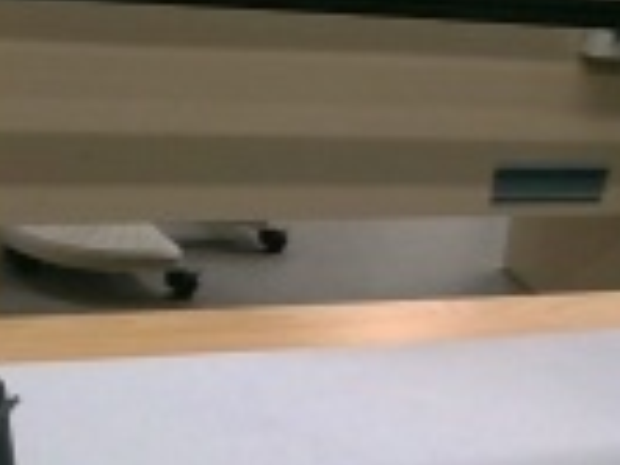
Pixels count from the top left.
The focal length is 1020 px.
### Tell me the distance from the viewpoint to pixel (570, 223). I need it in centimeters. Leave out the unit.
204.8

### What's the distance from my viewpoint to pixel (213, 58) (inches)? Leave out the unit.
57.9

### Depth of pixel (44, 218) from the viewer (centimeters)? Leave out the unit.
149.7

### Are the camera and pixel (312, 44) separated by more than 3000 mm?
no

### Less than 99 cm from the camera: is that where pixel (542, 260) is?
no

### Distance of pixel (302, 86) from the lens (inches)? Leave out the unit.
59.8

